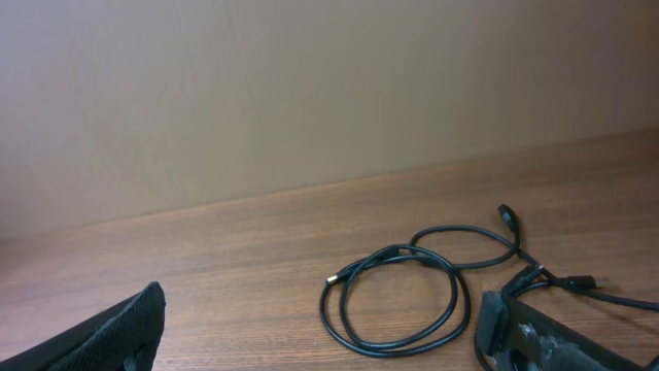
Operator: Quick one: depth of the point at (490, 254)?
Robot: Looks like 37.0 centimetres.
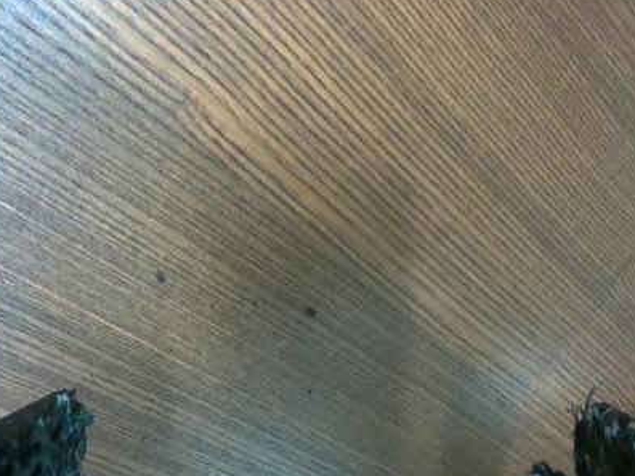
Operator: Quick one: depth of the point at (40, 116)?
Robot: Looks like 13.2 centimetres.
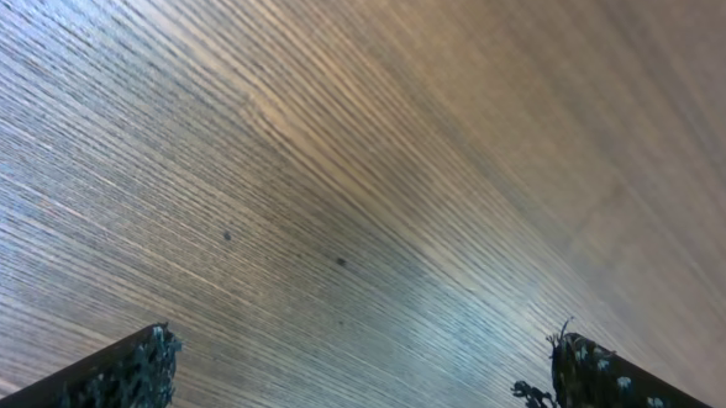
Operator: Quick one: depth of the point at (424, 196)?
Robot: Looks like 17.2 centimetres.
